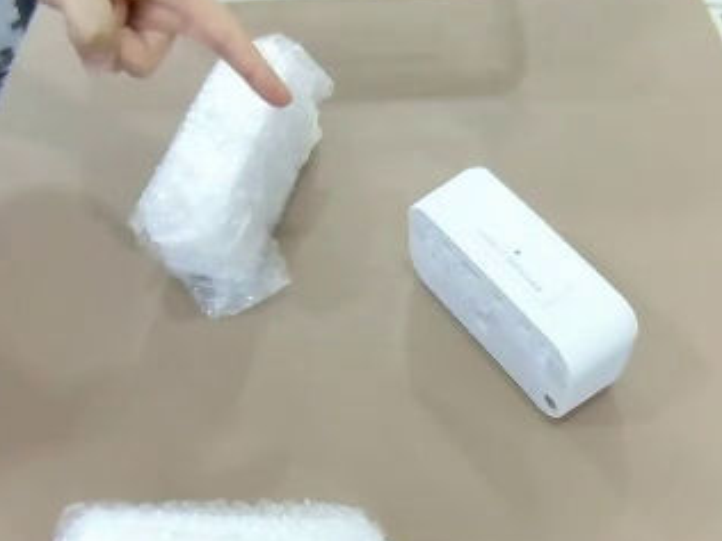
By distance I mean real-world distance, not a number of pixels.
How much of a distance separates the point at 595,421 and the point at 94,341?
0.297 metres

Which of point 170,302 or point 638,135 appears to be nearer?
point 170,302

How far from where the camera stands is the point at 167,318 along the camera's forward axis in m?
0.493

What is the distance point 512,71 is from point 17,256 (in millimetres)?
382

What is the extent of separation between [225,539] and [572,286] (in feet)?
0.685

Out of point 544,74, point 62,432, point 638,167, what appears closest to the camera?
point 62,432

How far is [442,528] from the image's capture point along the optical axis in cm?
40.8

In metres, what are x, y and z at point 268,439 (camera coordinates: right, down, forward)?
(-0.050, 0.091, 0.443)

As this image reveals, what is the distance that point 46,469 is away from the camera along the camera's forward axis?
0.436 metres

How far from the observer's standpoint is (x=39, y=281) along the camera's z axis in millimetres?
516

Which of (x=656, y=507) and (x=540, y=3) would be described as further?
(x=540, y=3)

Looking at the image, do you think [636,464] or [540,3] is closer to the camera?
[636,464]

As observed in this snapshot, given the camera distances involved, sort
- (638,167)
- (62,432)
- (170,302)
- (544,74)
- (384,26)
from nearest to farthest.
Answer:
(62,432)
(170,302)
(638,167)
(544,74)
(384,26)

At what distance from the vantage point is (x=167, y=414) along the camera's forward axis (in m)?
0.454

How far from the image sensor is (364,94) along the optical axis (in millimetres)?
605

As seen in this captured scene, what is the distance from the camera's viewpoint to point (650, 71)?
0.617 metres

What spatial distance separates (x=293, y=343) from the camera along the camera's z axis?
479mm

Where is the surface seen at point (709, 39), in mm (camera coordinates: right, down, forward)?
(290, -200, 642)

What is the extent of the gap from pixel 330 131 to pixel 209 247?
6.93 inches

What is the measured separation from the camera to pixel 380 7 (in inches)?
26.40

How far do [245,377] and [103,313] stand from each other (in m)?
0.105

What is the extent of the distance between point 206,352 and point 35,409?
10.8 cm

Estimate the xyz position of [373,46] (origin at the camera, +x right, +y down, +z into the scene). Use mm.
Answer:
(10, -176, 638)
